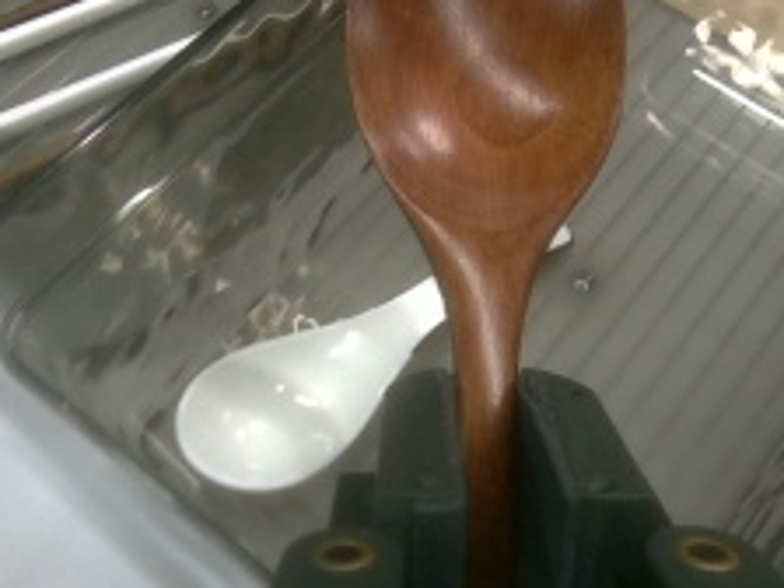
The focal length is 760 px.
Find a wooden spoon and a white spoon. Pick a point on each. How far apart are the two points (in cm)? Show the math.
Wooden spoon: at (491, 169), depth ~ 8.8 cm
White spoon: at (288, 404), depth ~ 20.9 cm
Difference in the image plane ~ 5.4 cm
Depth difference = 20.9 - 8.8 = 12.1 cm
Total distance = sqrt(difference in the image plane**2 + depth difference**2) = sqrt(5.4**2 + 12.1**2) = 13.3 cm
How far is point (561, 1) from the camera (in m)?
0.089
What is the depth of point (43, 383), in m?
0.150
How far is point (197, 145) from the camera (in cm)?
20.2
